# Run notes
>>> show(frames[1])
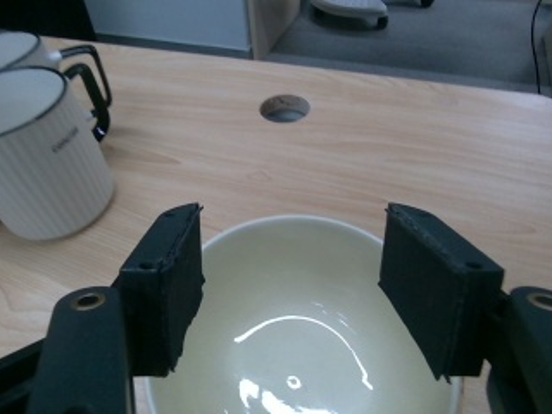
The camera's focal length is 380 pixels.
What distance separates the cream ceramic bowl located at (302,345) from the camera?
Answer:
21 cm.
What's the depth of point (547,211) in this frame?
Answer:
27 cm.
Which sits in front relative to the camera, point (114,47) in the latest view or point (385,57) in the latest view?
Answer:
Point (114,47) in the latest view.
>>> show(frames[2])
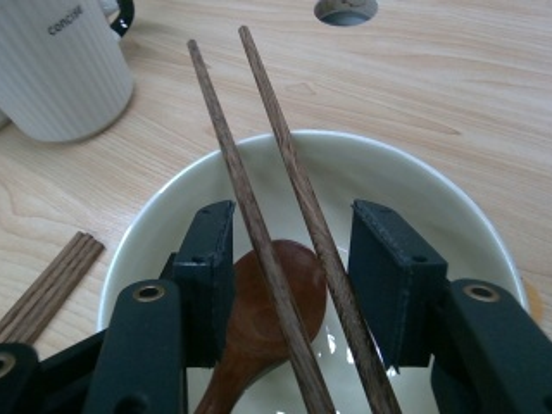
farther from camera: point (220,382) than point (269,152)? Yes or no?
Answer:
No.
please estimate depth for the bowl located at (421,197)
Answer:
13 cm.
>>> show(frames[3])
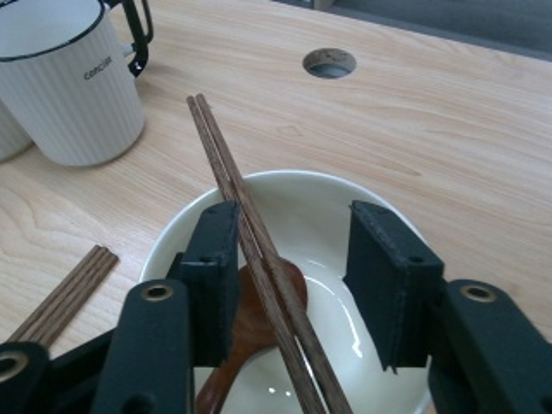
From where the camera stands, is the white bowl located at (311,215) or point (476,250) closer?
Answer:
The white bowl located at (311,215).
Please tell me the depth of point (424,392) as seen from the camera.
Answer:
11 cm.
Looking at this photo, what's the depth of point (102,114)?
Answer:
25 cm.
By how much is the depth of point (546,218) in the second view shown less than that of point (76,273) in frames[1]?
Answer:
6 cm.
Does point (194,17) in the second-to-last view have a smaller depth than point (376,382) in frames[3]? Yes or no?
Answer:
No.
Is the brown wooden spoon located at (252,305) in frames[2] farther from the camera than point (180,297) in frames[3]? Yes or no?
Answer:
Yes.
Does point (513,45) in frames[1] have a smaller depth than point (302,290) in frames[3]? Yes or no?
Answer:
No.
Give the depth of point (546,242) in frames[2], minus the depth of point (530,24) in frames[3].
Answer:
-126 cm.
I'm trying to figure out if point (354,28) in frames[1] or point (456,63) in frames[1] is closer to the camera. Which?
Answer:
Point (456,63) in frames[1].
